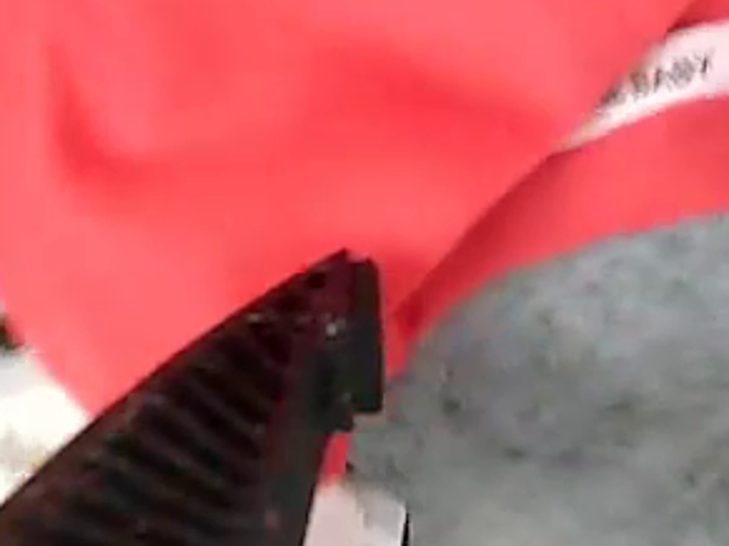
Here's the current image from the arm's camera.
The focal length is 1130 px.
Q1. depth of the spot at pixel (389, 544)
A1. Looks like 22.9 cm.

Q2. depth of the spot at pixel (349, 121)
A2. Looks like 17.2 cm.

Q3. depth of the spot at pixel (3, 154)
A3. Looks like 18.6 cm.

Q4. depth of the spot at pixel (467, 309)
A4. Looks like 20.0 cm.

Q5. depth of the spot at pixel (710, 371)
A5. Looks like 19.8 cm.

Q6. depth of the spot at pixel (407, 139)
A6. Looks like 17.0 cm.

